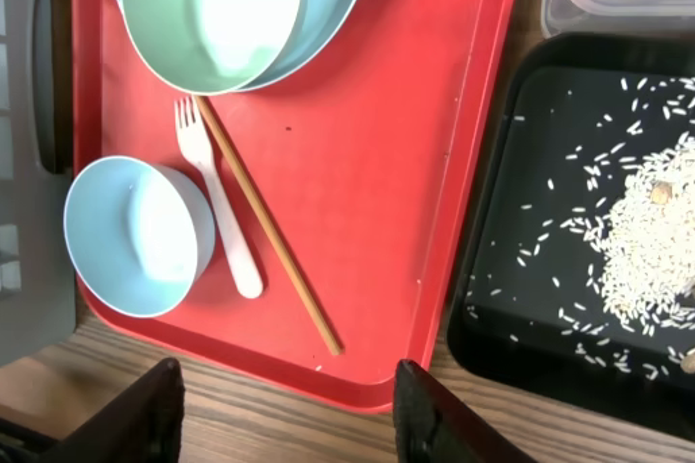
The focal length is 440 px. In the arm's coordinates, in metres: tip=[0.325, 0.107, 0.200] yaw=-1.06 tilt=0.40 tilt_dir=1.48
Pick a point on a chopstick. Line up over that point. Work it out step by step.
Chopstick: pixel (224, 143)
Going straight down, the gripper lands at: (393, 212)
Gap right in the picture ≈ -0.120 m
Gap up in the picture ≈ 0.042 m
Picture right, in the arm's axes = (cos(yaw), sin(yaw)) = (cos(-1.06), sin(-1.06)) = (0.489, -0.872)
Picture up, in the arm's axes = (-sin(yaw), cos(yaw)) = (0.872, 0.489)
Move = gap right * picture right + gap up * picture up = -0.120 * (0.489, -0.872) + 0.042 * (0.872, 0.489) = (-0.022, 0.125) m
Target = tip + move = (0.325, 0.107) + (-0.022, 0.125) = (0.303, 0.232) m
Length of the move = sqrt((-0.022)^2 + 0.125^2) = 0.127 m
Already lined up (within 0.02 m)? 0.127 >= 0.02, so no
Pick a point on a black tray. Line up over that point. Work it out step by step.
Black tray: pixel (674, 404)
Going straight down, the gripper lands at: (393, 212)
Gap right in the picture ≈ 0.162 m
Gap up in the picture ≈ -0.098 m
Picture right, in the arm's axes = (cos(yaw), sin(yaw)) = (cos(-1.06), sin(-1.06)) = (0.489, -0.872)
Picture up, in the arm's axes = (-sin(yaw), cos(yaw)) = (0.872, 0.489)
Move = gap right * picture right + gap up * picture up = 0.162 * (0.489, -0.872) + (-0.098) * (0.872, 0.489) = (-0.006, -0.189) m
Target = tip + move = (0.325, 0.107) + (-0.006, -0.189) = (0.319, -0.082) m
Length of the move = sqrt((-0.006)^2 + (-0.189)^2) = 0.189 m
Already lined up (within 0.02 m)? 0.189 >= 0.02, so no
